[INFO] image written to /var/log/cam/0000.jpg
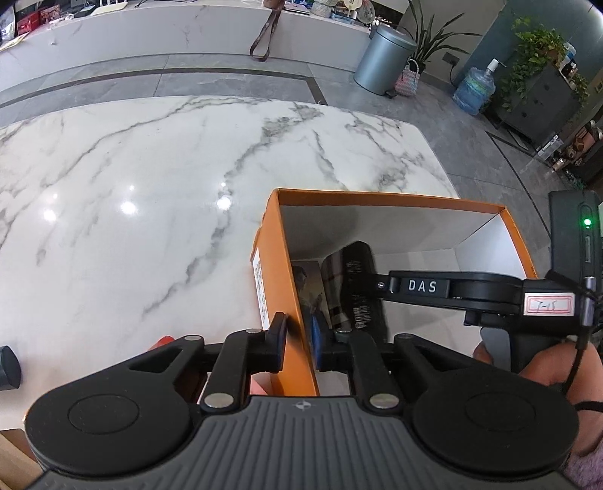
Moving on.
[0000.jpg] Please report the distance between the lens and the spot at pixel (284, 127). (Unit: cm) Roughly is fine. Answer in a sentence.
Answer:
The scene depth at the spot at pixel (284, 127) is 40 cm.
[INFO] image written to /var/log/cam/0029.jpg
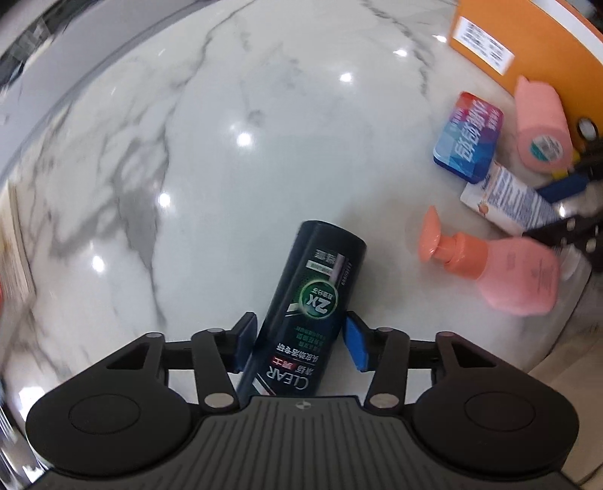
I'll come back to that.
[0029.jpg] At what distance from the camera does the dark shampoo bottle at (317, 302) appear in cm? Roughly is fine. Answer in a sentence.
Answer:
The dark shampoo bottle at (317, 302) sits 13 cm from the camera.
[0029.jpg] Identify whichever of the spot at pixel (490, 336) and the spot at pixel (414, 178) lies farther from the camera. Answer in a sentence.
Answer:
Of the pair the spot at pixel (490, 336) and the spot at pixel (414, 178), the one farther out is the spot at pixel (414, 178).
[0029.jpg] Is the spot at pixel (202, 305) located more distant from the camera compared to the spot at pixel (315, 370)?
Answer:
yes
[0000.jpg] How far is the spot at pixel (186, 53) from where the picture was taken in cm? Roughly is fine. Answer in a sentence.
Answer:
The camera's distance to the spot at pixel (186, 53) comes out to 116 cm.
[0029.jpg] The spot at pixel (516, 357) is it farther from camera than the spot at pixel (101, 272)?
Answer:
no
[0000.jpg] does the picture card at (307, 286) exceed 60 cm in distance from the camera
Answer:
no
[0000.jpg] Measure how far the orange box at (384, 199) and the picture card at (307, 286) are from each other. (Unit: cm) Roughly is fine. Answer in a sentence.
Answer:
The distance from the orange box at (384, 199) to the picture card at (307, 286) is 11 cm.
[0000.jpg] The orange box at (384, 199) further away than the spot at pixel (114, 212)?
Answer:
no
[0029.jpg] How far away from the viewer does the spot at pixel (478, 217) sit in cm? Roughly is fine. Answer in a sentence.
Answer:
Measured from the camera, the spot at pixel (478, 217) is 18 cm away.
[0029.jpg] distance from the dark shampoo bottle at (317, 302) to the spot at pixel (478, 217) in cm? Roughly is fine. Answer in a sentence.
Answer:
The distance of the dark shampoo bottle at (317, 302) from the spot at pixel (478, 217) is about 14 cm.
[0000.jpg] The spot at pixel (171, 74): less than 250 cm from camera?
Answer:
yes
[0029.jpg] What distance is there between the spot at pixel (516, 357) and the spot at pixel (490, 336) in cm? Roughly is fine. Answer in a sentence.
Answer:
Going straight from the spot at pixel (516, 357) to the spot at pixel (490, 336) covers 3 cm.
